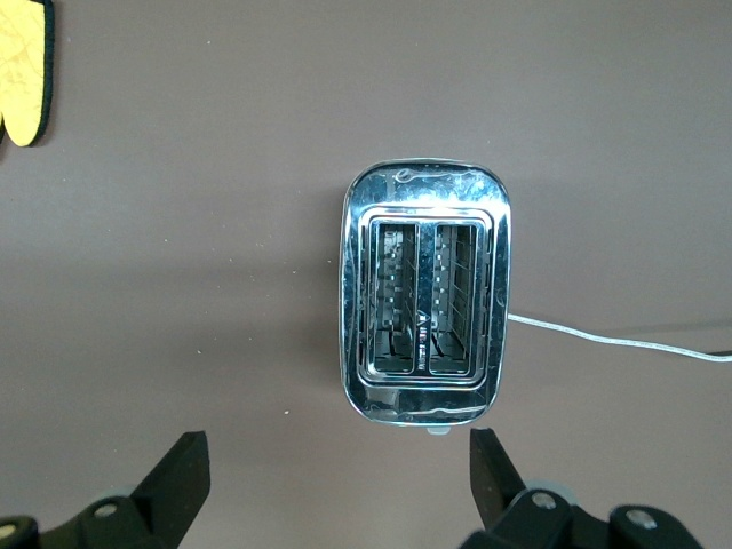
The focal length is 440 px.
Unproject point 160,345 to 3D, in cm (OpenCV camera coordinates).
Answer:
(-28.3, 9.5, 59.9)

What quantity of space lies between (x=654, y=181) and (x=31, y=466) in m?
0.932

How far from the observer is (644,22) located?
530mm

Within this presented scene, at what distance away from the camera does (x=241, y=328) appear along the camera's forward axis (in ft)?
1.949

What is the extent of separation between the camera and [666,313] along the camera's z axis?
57.5 centimetres

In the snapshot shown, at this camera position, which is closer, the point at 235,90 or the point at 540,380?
the point at 235,90

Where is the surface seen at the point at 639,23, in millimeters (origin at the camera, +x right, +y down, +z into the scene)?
(328, -306, 530)

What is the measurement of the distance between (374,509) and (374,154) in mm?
489

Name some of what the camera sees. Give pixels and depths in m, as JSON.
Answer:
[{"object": "chrome toaster", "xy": [424, 309], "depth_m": 0.403}]

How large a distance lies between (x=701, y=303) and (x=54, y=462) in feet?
2.999

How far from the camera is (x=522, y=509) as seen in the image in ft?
0.336

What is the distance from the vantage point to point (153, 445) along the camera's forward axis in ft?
2.030

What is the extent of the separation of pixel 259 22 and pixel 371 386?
458 mm

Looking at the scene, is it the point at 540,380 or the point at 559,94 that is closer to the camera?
the point at 559,94

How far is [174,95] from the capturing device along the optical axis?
558 millimetres

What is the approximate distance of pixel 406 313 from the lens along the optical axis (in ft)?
1.565

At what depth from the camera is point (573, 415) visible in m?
0.598
